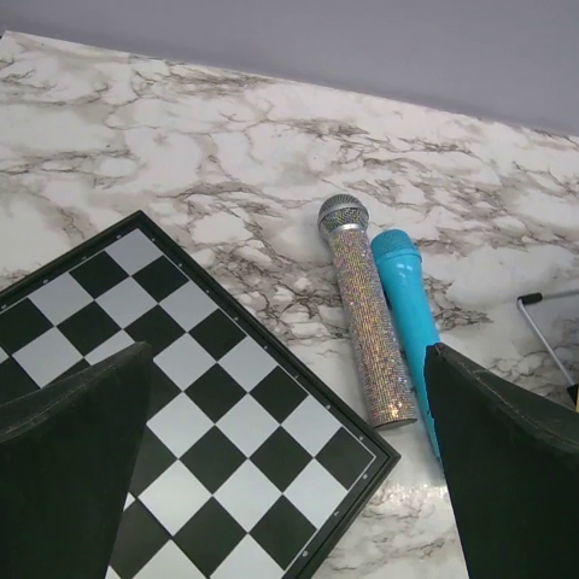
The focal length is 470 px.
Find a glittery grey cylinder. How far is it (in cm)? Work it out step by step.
Pixel: (385, 382)
Opposite edges: (347, 315), (385, 306)
Size in the image = sqrt((385 - 347)^2 + (315 - 306)^2) = 39 px
True size ≈ 3.5 cm
Depth = focal length * true size / size in the image = 470 * 3.5 / 39 = 42.2 cm
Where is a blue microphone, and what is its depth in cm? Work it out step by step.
Pixel: (396, 253)
Opposite edges: (403, 347), (438, 336)
Size in the image = sqrt((438 - 403)^2 + (347 - 336)^2) = 37 px
True size ≈ 3.3 cm
Depth = focal length * true size / size in the image = 470 * 3.3 / 37 = 41.9 cm
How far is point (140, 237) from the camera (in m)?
0.422
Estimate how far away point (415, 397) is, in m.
0.420
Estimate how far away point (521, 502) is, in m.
0.083
